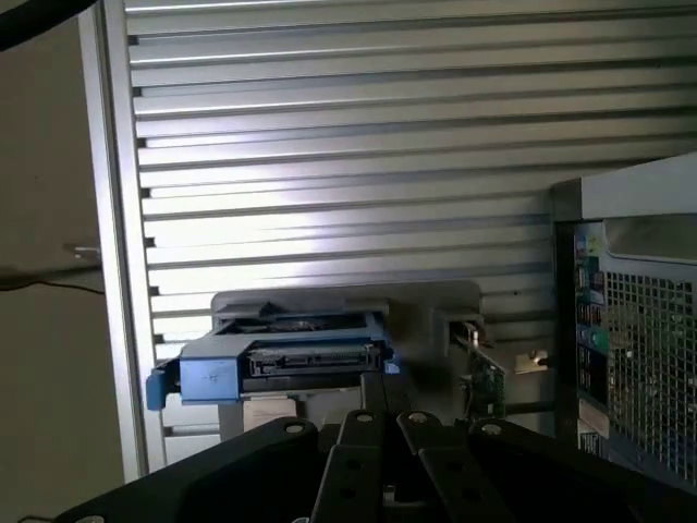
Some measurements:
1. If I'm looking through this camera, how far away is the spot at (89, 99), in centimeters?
34.2 cm
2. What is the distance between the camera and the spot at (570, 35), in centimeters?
34.0 cm
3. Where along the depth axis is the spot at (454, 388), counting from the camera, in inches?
13.9 in
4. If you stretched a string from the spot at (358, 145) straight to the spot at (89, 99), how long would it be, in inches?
8.7 in
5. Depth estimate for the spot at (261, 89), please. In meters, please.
0.342 m
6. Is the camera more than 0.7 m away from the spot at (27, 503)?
yes
